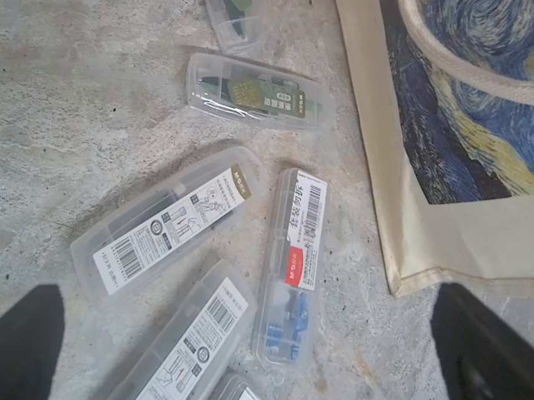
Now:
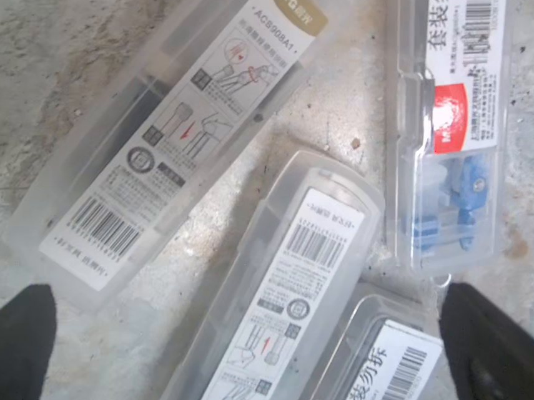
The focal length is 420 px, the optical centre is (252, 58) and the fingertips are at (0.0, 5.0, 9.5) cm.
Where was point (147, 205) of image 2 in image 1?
[151, 253]
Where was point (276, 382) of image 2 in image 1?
out of view
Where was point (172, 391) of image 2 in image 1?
out of view
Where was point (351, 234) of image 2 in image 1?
[240, 315]
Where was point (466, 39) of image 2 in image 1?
[305, 227]
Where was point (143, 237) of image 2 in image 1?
[142, 272]
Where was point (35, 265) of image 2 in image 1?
[81, 268]
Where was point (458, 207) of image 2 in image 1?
[292, 327]
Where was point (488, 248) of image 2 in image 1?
[305, 366]
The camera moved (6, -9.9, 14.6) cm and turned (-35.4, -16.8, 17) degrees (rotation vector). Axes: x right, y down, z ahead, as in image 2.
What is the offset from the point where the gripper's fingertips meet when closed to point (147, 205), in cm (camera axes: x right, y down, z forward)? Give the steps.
Same point in image 1: (151, 253)
Lens distortion: small
Without the rotation = (151, 253) rotated by (35.4, 16.8, -17) degrees = (299, -18)
Disparity in y = -18 - 205 = -223 px
Pixels from centre = -18 - 58 = -76 px
Depth = (focal length * move down - pixels from centre * move ahead) / disparity = (420 * (-9.9) - (-76) * 14.6) / (-223) = (-4158 - (-1109.6)) / (-223) = -3048.4 / (-223) = 13.7 cm
Right of the camera ≈ -3.4 cm
Down from the camera ≈ 4.5 cm
From the fingertips = (right, down, depth) - fingertips = (-3.4, 4.5, 13.7) - (0.0, 5.0, 9.5) = (-3.4, -0.5, 4.2) cm
Is that point where the fingertips would close? no
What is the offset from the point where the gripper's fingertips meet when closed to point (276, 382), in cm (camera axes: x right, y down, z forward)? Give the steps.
Same point in image 1: out of view, so can't triangulate
Depth by eye ≈ 15.1 cm
Right of the camera ≈ 0.9 cm
Down from the camera ≈ 10.9 cm
From the fingertips = (right, down, depth) - fingertips = (0.9, 10.9, 15.1) - (0.0, 5.0, 9.5) = (0.9, 5.9, 5.6) cm
Is that point where the fingertips would close? no
